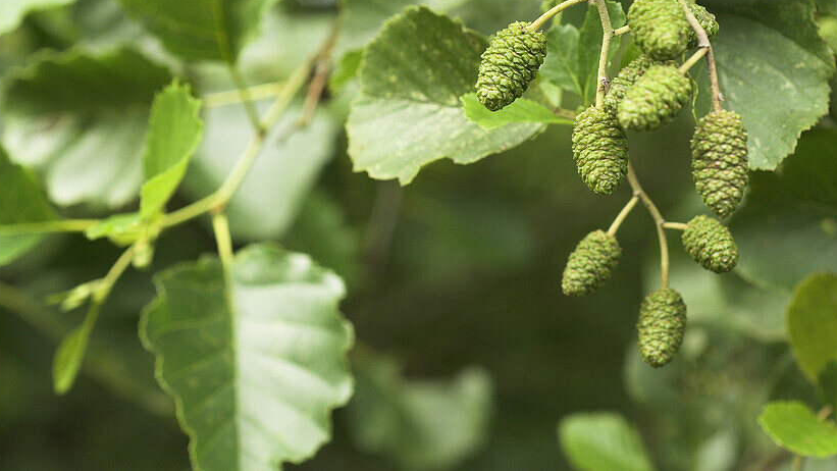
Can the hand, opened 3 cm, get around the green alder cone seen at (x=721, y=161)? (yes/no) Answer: Yes
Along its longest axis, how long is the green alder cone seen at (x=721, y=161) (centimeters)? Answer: close to 2.0 cm
